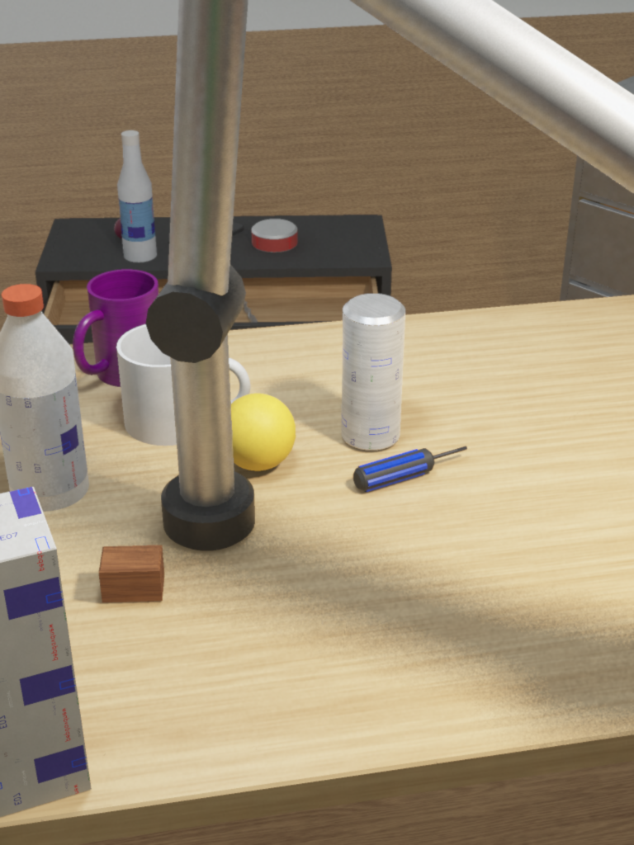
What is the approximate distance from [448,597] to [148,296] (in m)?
0.420

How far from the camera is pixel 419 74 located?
4.768 m

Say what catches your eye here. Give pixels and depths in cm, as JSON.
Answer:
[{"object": "mug", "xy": [112, 318], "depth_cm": 114.8}, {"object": "can", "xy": [372, 371], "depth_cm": 104.6}]

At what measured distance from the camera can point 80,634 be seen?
896 millimetres

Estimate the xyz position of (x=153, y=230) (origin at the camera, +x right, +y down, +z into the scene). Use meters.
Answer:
(-0.295, -0.347, 2.225)

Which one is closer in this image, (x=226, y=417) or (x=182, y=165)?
(x=182, y=165)

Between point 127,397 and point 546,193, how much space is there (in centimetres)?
289.1

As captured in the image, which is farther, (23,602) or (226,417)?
(226,417)

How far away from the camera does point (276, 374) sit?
120.9cm

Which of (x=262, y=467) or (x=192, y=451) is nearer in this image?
(x=192, y=451)

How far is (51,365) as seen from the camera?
957mm

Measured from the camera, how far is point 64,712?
734 mm

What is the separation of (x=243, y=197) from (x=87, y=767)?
10.191 feet

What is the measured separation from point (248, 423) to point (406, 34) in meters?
0.407

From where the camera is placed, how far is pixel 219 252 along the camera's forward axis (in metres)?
0.854

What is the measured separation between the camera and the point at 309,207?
12.052ft

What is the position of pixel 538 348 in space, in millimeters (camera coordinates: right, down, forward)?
(226, -75, 1253)

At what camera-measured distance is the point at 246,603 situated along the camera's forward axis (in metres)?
0.925
